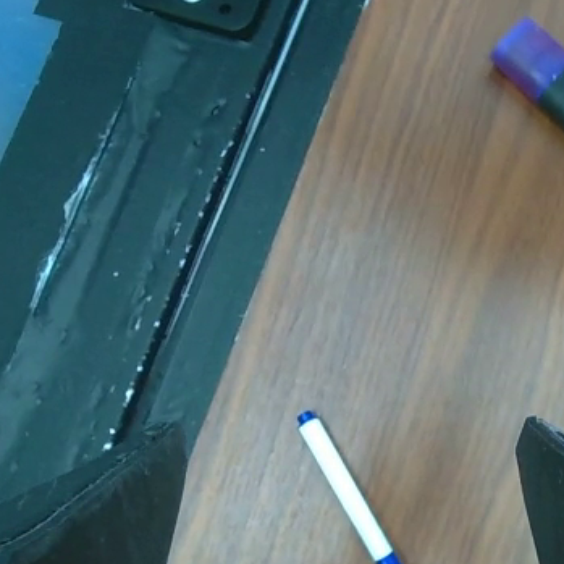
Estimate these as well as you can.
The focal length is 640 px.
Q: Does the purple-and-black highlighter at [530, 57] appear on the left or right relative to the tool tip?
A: Right.
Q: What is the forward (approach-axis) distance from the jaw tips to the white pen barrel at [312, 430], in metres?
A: 0.07m.
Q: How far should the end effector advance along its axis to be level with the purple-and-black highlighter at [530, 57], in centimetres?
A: 21cm.
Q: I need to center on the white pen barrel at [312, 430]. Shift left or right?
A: Left.
